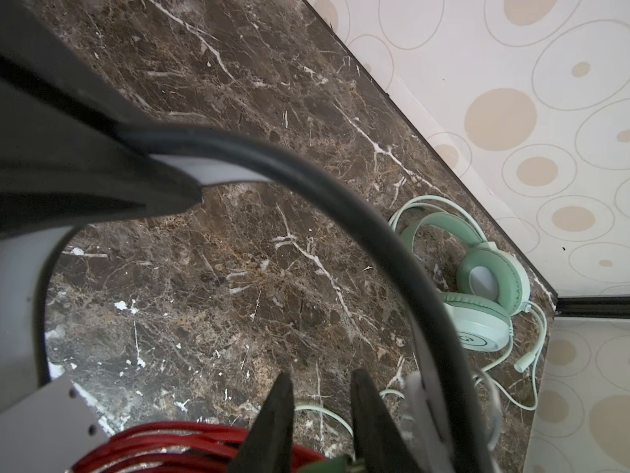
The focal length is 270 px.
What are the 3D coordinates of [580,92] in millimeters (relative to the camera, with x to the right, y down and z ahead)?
(365, -186, 349)

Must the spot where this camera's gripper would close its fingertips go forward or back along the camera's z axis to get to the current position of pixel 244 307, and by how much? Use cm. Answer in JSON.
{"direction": "forward", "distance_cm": 21.8}

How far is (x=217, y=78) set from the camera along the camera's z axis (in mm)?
359

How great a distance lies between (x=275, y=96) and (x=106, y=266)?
0.29 meters

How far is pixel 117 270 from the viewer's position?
0.28 meters

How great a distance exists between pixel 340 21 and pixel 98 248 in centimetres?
50.1

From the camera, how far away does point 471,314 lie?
333 millimetres

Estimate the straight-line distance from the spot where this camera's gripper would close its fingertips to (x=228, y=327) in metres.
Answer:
0.23

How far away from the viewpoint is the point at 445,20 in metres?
0.39

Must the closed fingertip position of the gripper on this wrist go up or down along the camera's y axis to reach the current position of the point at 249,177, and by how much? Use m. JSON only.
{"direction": "up", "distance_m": 0.063}

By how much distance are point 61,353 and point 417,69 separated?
1.933 feet

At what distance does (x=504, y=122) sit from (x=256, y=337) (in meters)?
0.49

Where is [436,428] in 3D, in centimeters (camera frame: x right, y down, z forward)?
(2.8, 4.2, 6.1)

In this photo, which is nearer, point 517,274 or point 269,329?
point 269,329

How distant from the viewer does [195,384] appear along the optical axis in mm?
280

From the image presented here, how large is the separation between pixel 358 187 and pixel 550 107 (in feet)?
1.00

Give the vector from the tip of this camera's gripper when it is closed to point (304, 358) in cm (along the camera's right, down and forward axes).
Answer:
(-1.4, 9.0, 23.2)

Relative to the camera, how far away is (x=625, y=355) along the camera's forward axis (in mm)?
467

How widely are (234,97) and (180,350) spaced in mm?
302

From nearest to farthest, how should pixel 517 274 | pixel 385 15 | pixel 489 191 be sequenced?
pixel 517 274, pixel 385 15, pixel 489 191

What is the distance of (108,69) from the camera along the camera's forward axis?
0.31m

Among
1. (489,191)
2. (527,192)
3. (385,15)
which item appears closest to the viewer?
(385,15)

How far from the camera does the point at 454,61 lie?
16.32 inches

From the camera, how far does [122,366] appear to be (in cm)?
26.1

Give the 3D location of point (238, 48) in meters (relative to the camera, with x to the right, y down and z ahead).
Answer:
(-0.110, -0.253, 0.381)

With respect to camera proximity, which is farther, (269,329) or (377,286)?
(377,286)
